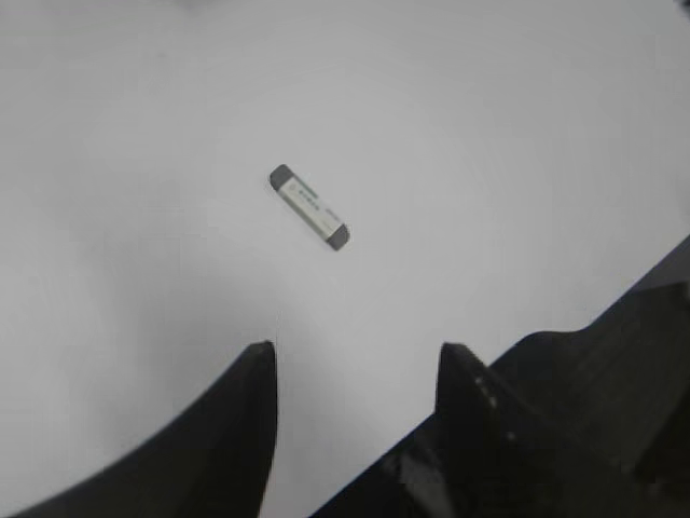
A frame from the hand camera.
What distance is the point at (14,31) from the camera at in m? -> 0.31
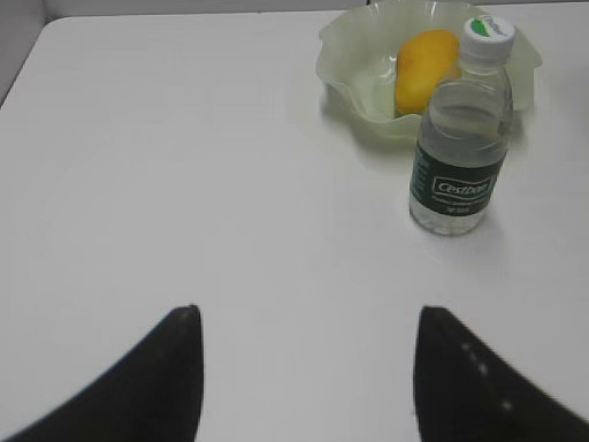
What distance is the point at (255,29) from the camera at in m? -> 0.67
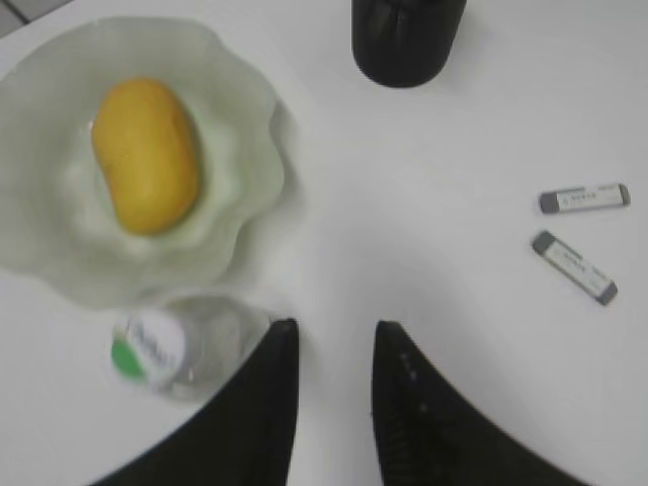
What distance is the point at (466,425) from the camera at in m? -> 0.08
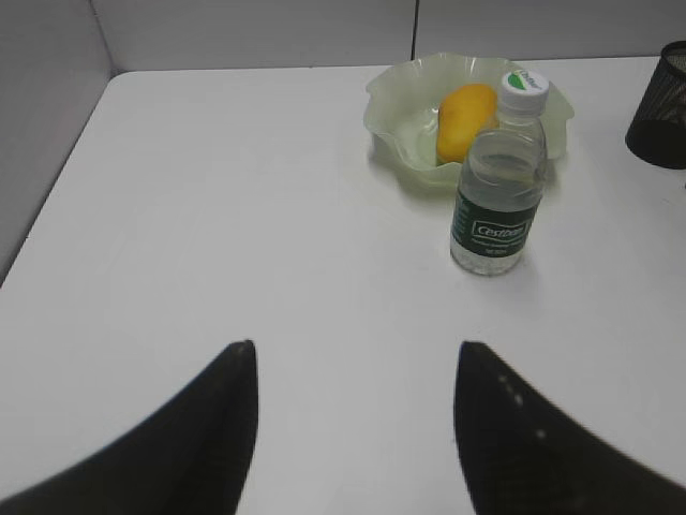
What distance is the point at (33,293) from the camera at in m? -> 0.45
